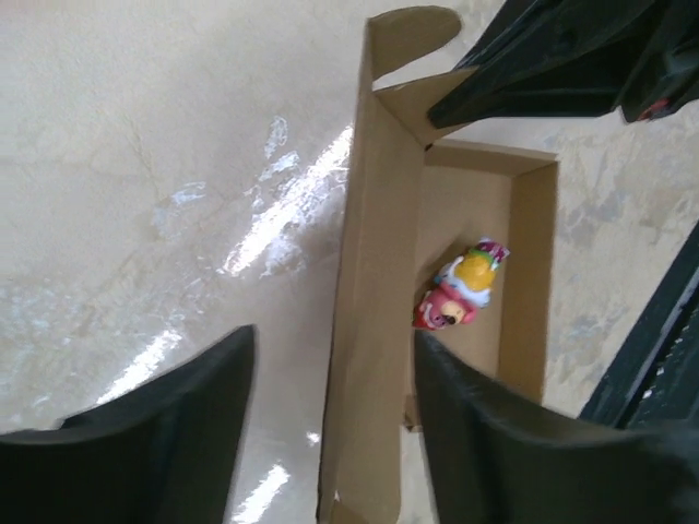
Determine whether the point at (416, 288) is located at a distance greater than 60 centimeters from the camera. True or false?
False

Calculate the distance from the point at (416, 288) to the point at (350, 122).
13.6 centimeters

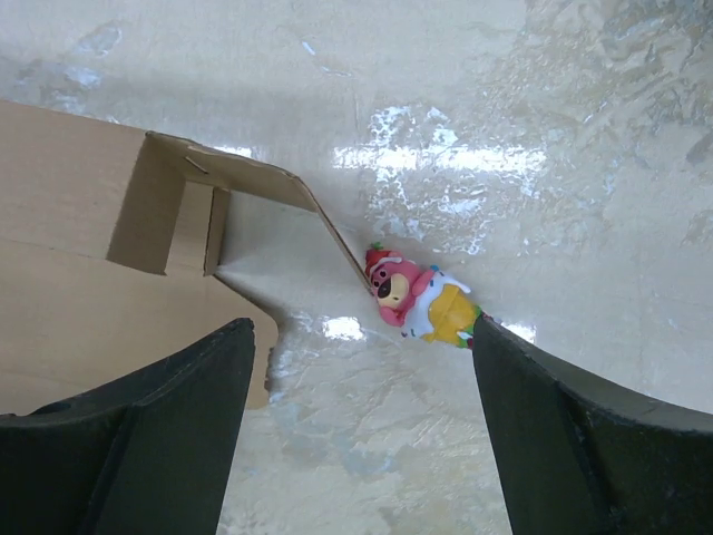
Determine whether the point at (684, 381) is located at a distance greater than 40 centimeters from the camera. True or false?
False

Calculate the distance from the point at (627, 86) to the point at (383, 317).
18.1 centimeters

